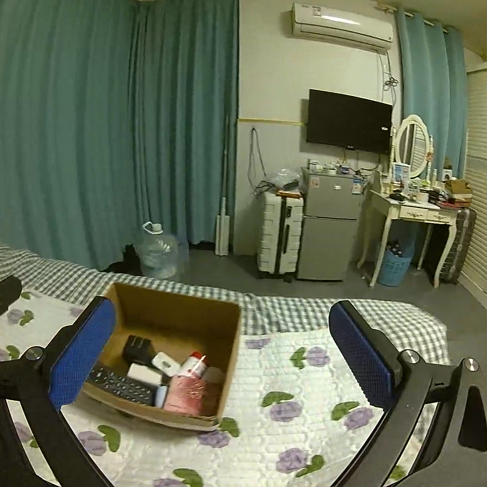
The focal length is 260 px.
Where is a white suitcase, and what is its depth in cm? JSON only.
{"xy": [282, 214], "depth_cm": 171.0}
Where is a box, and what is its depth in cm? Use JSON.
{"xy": [180, 326], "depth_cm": 43.8}
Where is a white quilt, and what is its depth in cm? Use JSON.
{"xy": [298, 414], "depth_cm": 29.9}
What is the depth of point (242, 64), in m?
1.841
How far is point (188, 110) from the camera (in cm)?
204.1
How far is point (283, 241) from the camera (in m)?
1.770
